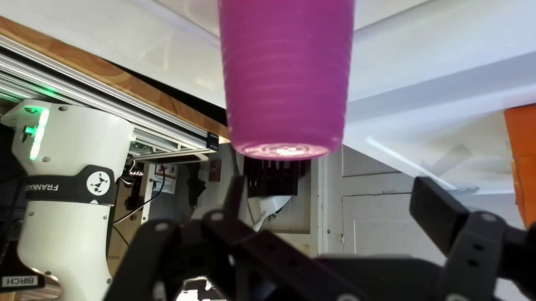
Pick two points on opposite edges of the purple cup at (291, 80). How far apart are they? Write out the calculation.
True size ≈ 5.8 cm
Opposite edges: (224, 80), (348, 80)
Size in the image = 348 - 224 = 124 px
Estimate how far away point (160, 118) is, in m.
0.569
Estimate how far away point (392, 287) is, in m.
0.083
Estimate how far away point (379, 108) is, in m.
0.333
